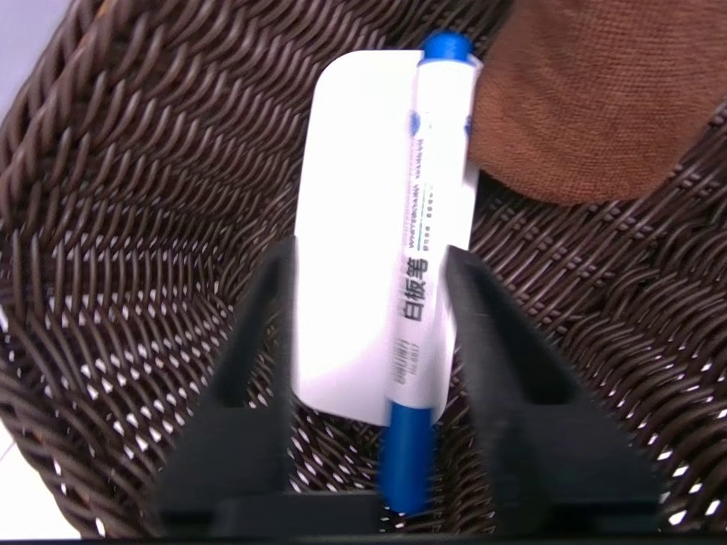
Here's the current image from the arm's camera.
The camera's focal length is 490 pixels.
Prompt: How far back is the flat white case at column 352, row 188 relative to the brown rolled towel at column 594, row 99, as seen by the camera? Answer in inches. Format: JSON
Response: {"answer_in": 1.7}

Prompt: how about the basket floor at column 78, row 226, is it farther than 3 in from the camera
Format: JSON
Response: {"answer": true}

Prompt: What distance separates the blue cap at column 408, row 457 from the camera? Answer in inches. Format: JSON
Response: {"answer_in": 6.6}

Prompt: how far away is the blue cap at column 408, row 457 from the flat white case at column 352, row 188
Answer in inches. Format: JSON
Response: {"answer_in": 3.7}

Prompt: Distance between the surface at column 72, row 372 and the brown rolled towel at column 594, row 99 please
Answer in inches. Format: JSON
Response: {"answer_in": 6.9}

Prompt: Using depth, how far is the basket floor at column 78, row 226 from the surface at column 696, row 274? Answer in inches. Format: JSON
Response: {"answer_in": 7.9}

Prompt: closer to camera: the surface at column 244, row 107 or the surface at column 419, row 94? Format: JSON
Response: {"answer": "surface at column 419, row 94"}

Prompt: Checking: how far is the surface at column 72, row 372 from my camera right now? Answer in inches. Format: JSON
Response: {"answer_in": 6.3}

